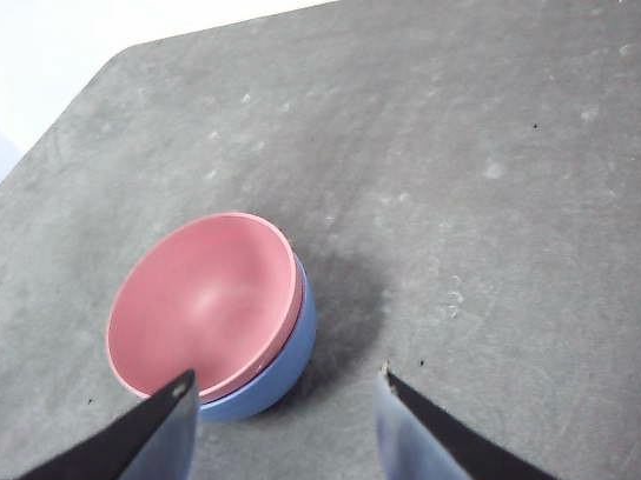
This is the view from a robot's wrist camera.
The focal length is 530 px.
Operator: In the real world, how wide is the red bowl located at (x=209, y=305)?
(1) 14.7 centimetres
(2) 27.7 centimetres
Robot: 1
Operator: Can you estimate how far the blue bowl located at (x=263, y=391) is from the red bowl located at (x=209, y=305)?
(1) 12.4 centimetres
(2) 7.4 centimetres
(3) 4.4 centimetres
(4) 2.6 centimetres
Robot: 1
